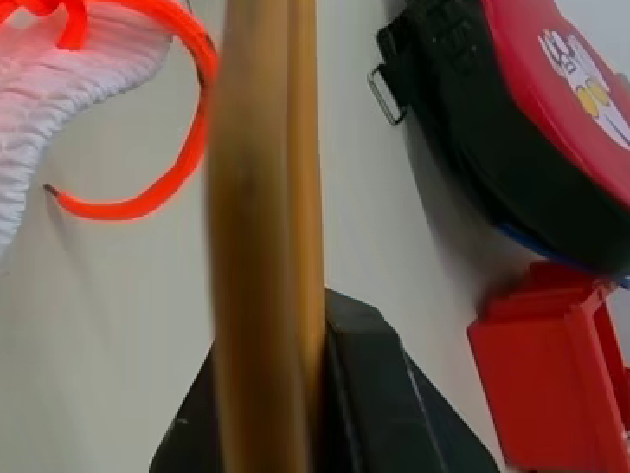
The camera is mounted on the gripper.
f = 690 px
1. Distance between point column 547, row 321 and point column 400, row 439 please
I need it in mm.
373 mm
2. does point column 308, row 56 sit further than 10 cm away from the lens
nope
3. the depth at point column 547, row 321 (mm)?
414 mm
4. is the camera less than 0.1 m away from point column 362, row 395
yep
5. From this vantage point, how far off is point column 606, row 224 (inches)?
14.7 in
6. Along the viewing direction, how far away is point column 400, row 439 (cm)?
6.3 cm
